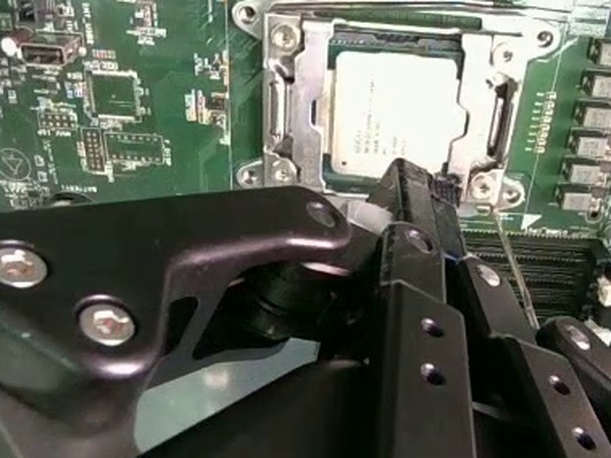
Prompt: How far is the cpu cover at x=502, y=94 beyond the spot at pixel x=308, y=381 as seen from the camera?
Response: ~0.121 m.

Prompt: From the camera, how far is the spot at pixel x=45, y=199?
Response: ~0.244 m.

Prompt: In terms of distance from the camera, does the spot at pixel x=311, y=102 exceed the spot at pixel x=113, y=336?
Response: Yes.

Prompt: quick check: the spot at pixel x=7, y=216 or the spot at pixel x=187, y=57 closer to cam?
Response: The spot at pixel x=7, y=216.

